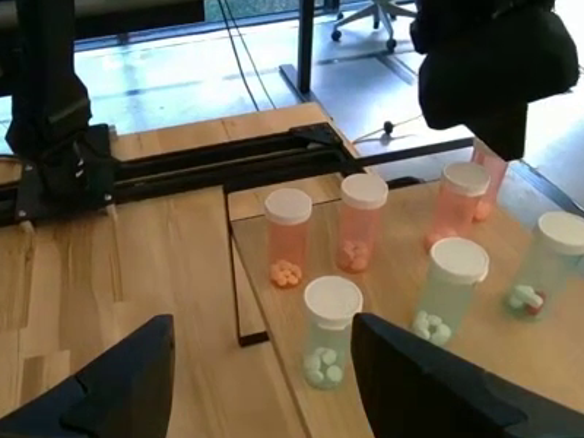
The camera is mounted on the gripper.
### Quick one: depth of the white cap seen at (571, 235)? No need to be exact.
240 mm

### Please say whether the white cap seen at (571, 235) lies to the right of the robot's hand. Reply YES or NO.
YES

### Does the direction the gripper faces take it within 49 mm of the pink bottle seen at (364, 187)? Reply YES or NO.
NO

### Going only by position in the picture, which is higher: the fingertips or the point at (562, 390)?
the fingertips

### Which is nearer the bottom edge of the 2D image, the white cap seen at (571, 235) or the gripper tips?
the gripper tips

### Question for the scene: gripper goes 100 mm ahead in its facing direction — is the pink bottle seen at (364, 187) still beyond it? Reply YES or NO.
YES

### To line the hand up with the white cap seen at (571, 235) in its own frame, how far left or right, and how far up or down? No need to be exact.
right 167 mm, then down 21 mm

